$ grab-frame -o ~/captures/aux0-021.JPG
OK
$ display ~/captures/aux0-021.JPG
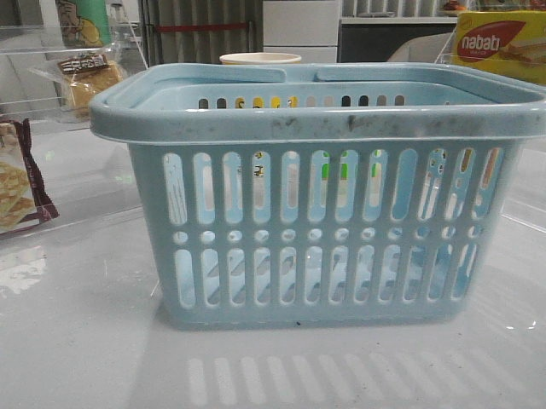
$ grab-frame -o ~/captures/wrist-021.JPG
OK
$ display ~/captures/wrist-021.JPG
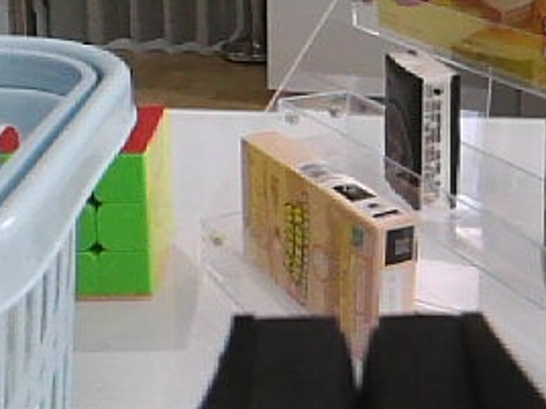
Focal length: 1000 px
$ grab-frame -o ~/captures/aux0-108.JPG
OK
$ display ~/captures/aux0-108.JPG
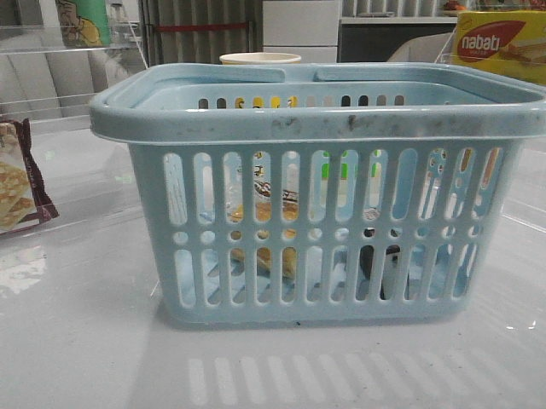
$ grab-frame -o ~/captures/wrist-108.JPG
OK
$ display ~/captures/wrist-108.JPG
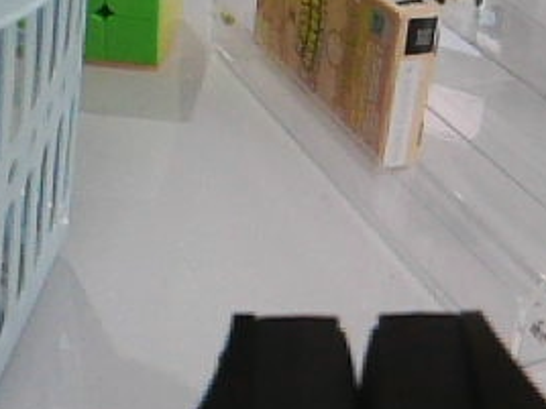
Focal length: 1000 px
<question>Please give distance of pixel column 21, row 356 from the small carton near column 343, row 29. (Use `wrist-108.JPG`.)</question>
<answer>22.3cm</answer>
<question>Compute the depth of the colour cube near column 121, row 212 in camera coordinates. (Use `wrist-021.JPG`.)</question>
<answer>57.2cm</answer>
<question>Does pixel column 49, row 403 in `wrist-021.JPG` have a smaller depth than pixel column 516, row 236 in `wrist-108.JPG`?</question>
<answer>yes</answer>
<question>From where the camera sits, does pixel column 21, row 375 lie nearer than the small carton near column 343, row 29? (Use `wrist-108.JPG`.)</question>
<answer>yes</answer>
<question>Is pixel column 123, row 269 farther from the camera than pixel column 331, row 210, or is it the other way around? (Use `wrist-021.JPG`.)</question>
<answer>pixel column 123, row 269</answer>
